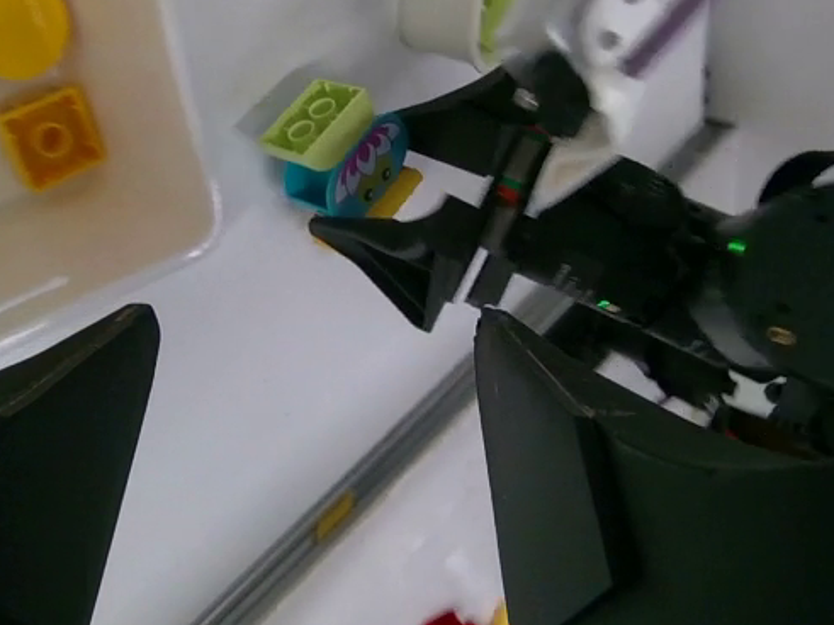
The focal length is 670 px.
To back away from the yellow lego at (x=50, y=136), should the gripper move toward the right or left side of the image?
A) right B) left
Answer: A
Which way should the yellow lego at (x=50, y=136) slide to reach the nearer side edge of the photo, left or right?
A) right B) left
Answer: B
